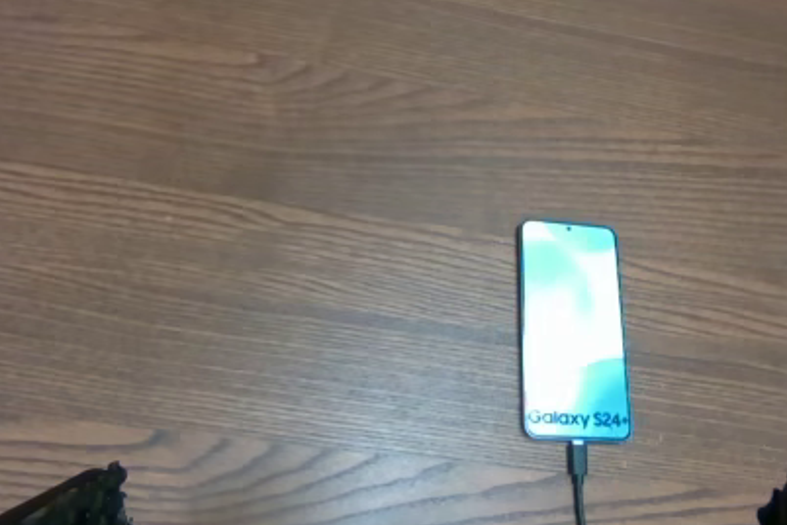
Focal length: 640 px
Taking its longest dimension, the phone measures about 6.2 inches.
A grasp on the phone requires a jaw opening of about 3.0 inches.
